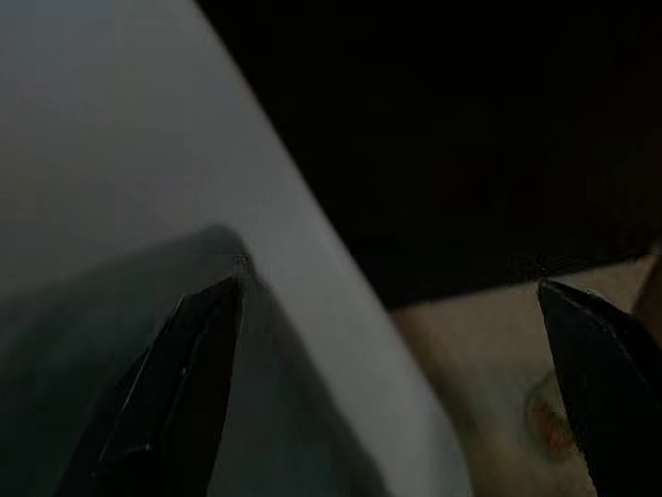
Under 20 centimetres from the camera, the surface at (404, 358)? no
